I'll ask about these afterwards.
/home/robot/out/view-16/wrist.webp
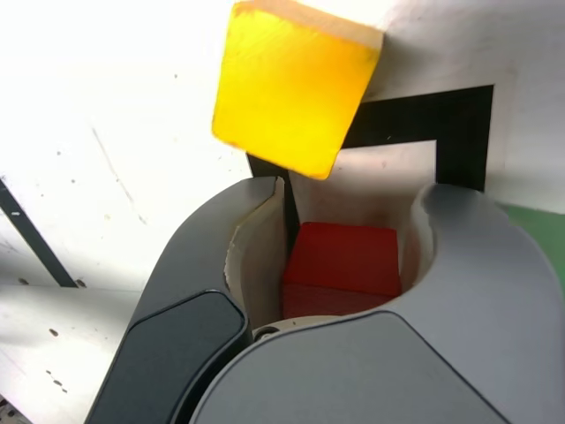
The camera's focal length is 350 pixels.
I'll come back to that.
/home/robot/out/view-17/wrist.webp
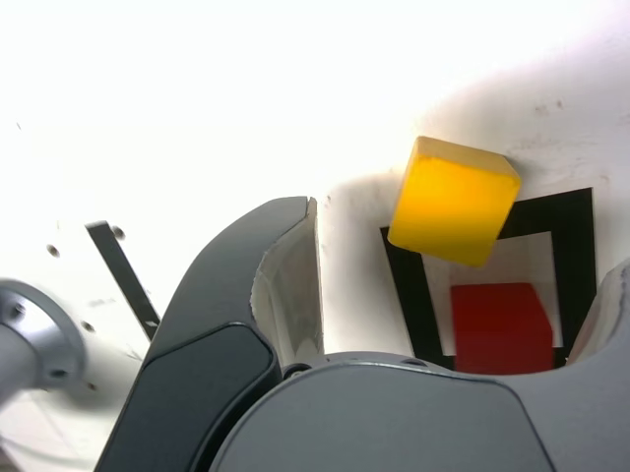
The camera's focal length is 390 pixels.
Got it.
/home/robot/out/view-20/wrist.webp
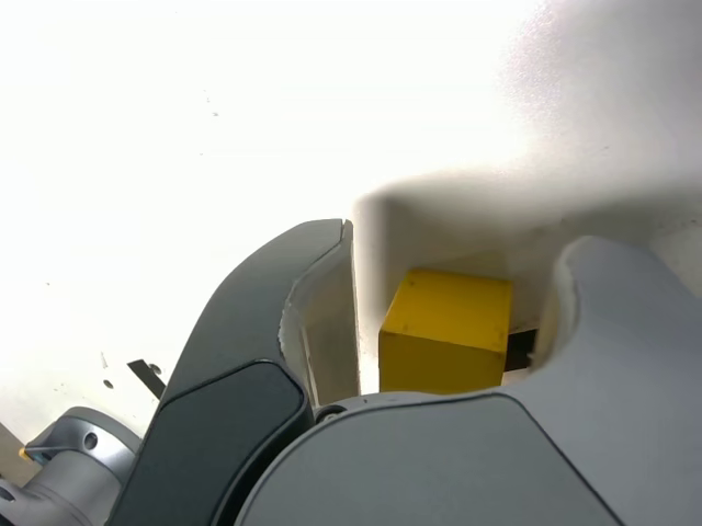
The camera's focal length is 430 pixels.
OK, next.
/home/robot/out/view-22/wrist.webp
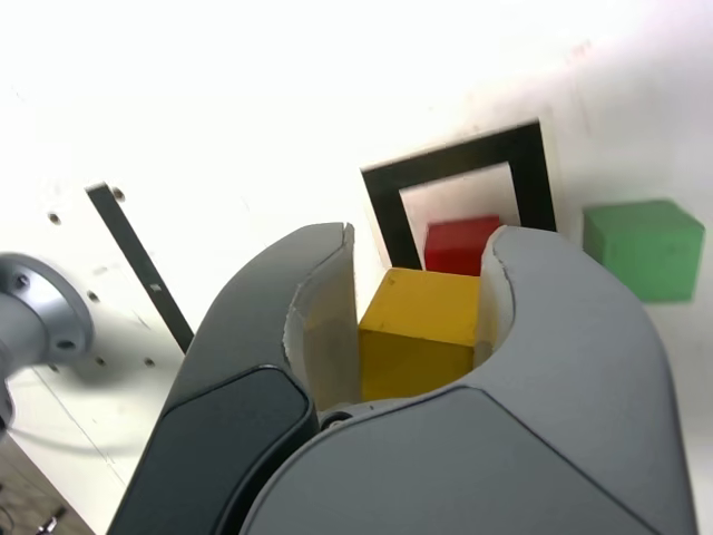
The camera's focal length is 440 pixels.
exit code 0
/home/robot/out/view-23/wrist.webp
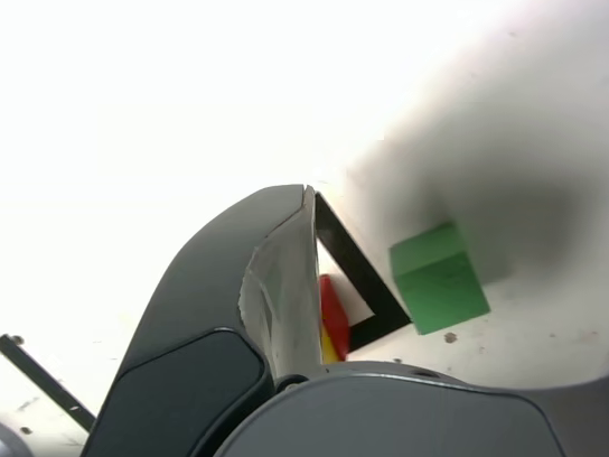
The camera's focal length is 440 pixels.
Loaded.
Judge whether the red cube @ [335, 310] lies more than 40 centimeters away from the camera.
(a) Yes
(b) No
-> (b) No
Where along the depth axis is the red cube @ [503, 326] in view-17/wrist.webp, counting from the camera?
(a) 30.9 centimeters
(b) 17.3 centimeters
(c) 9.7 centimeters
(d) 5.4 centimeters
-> (b) 17.3 centimeters
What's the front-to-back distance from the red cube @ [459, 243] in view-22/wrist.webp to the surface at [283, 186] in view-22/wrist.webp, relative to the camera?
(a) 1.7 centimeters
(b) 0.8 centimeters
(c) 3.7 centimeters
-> (c) 3.7 centimeters
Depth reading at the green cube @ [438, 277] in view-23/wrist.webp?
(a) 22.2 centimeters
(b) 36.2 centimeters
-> (a) 22.2 centimeters
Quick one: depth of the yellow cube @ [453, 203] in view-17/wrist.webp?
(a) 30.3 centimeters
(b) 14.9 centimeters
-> (b) 14.9 centimeters
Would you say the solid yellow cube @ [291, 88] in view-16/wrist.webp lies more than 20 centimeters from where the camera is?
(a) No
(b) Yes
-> (a) No
